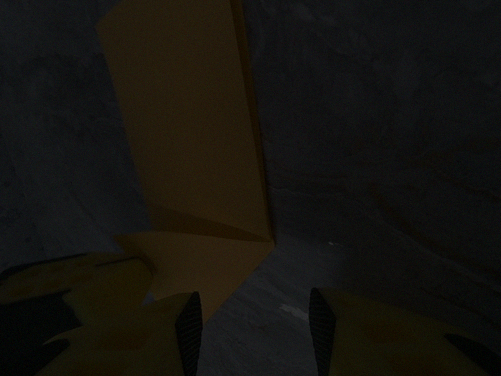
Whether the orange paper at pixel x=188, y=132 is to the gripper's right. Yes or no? No.
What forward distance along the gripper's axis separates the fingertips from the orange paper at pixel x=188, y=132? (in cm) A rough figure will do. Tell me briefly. 5 cm more.
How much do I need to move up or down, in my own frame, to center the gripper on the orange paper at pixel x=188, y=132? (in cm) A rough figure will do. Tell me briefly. About 4 cm up.
